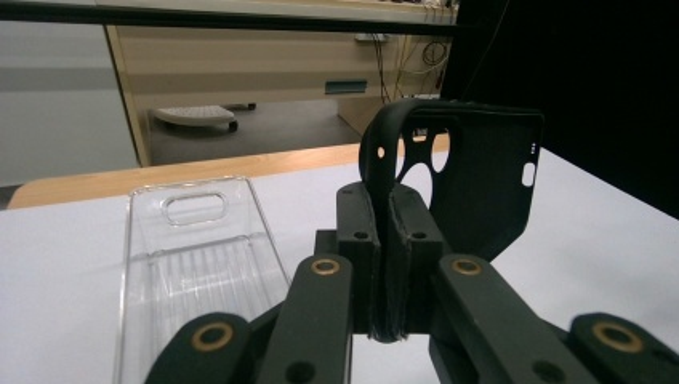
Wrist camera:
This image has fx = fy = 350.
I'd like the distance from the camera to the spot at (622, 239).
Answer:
17.0 inches
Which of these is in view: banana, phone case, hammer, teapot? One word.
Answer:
case
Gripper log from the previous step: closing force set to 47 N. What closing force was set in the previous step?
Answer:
47 N
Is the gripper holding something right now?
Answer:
Yes, it has a black phone case between its fingers.
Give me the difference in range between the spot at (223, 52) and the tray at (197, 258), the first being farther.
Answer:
38.1 inches
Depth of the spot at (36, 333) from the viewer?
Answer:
10.1 inches
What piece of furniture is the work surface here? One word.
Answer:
table
